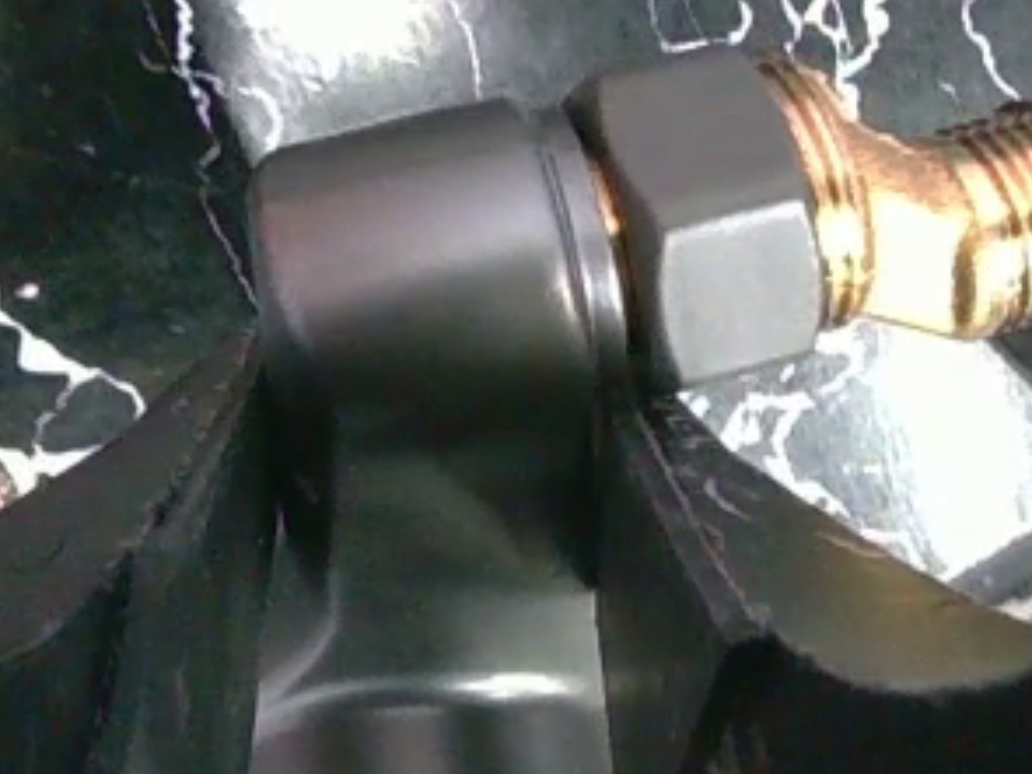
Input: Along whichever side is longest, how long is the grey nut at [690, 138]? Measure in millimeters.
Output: Around 26 millimeters.
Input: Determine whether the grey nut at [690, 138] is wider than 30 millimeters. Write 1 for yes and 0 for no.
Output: 0
